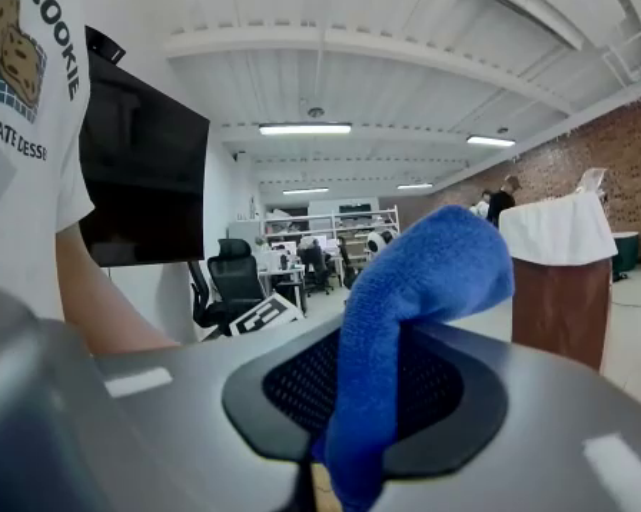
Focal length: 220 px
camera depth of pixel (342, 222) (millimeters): 4513
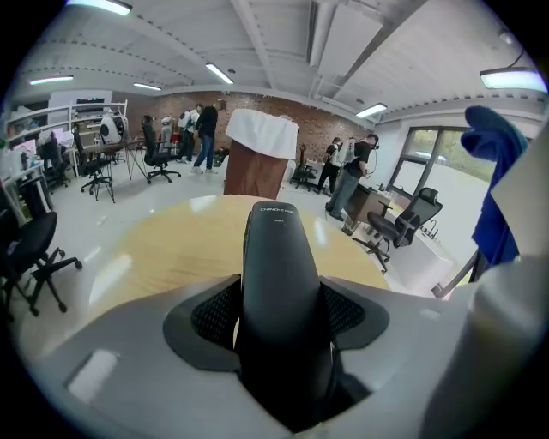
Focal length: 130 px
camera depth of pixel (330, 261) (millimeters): 284
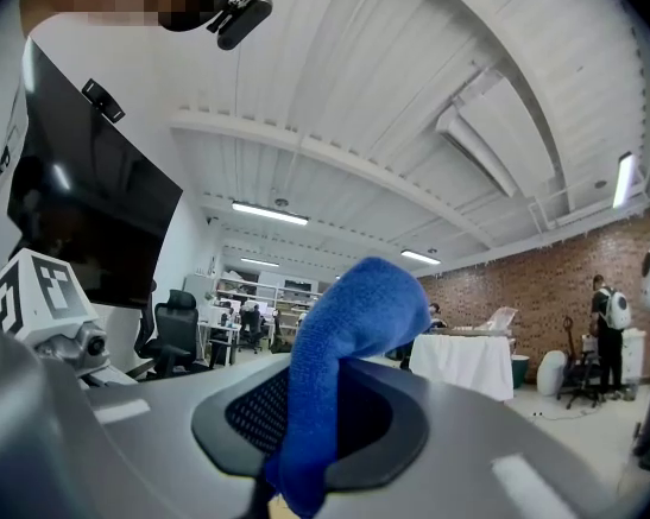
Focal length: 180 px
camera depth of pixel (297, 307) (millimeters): 4143
